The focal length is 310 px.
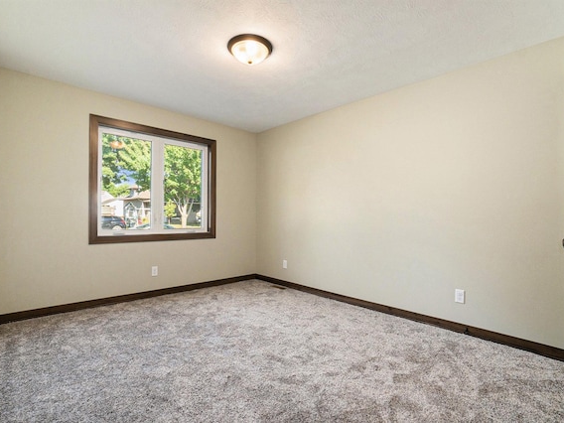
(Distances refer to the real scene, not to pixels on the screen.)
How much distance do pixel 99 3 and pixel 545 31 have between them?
3.22 m

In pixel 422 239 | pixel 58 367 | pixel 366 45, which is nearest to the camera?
pixel 58 367

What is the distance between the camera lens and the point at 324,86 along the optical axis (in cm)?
343

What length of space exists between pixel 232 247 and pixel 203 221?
63 cm

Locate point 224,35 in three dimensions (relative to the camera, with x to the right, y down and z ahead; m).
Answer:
(-0.45, -1.39, 2.47)

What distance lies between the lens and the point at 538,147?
2.47 metres

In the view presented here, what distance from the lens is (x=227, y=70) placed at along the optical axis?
3.05 metres

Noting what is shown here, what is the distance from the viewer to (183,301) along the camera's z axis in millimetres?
3896

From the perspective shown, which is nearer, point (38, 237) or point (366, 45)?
point (366, 45)

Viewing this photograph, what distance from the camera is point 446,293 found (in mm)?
3013

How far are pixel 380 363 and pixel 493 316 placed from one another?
48.2 inches

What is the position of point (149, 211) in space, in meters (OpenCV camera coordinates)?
(-1.75, -0.01, 4.18)

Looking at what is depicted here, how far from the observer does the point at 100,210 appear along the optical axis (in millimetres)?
3770

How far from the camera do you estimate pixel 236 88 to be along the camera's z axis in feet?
11.5

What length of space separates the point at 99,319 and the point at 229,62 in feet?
9.31

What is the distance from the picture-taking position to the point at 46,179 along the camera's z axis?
3340 mm

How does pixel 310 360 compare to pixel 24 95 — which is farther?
pixel 24 95

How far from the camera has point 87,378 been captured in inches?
80.4

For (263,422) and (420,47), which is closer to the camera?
(263,422)

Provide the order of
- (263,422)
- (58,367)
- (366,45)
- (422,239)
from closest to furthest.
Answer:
(263,422) < (58,367) < (366,45) < (422,239)

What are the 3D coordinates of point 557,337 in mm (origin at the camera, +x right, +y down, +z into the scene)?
(2100, 956, 2351)

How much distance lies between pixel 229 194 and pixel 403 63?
308 centimetres

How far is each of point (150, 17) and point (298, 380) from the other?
2.72 metres
